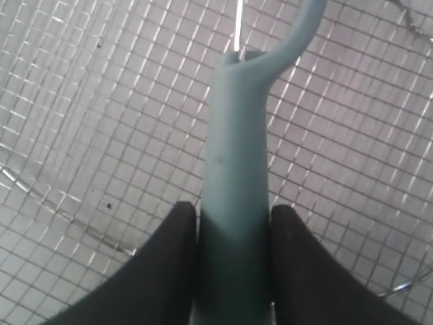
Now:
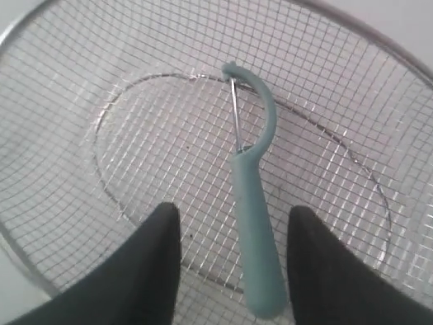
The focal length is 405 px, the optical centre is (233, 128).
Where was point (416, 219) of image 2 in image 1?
out of view
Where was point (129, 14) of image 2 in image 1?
out of view
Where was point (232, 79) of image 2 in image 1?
out of view
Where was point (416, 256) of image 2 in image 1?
out of view
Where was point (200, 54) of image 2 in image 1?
out of view
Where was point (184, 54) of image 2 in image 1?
out of view
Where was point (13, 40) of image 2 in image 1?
out of view
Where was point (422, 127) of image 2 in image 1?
out of view
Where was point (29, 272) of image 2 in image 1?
out of view
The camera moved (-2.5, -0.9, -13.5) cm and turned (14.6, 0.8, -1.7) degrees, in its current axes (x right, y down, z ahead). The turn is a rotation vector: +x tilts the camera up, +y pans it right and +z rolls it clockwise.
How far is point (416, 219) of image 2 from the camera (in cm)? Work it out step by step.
In image 1: out of view, so can't triangulate
Estimated depth ≈ 26.0 cm
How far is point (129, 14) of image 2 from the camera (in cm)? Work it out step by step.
In image 1: out of view, so can't triangulate
Estimated depth ≈ 27.8 cm
